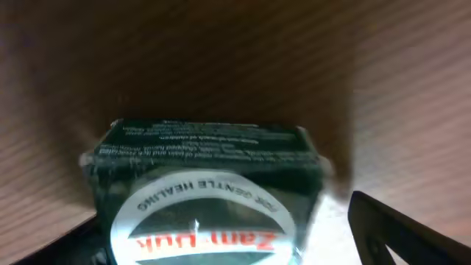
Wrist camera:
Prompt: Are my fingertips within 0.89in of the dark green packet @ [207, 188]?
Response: nope

